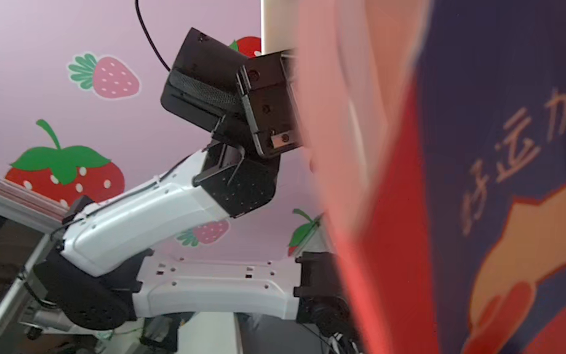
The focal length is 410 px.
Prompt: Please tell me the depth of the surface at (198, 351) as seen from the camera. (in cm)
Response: 95.8 centimeters from the camera.

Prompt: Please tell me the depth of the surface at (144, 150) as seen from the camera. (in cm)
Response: 81.5 centimeters from the camera.

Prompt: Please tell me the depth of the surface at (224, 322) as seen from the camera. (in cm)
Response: 95.9 centimeters from the camera.

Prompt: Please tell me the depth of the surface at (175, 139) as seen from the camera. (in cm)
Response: 81.4 centimeters from the camera.

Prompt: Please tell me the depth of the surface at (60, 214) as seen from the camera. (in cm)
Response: 84.5 centimeters from the camera.

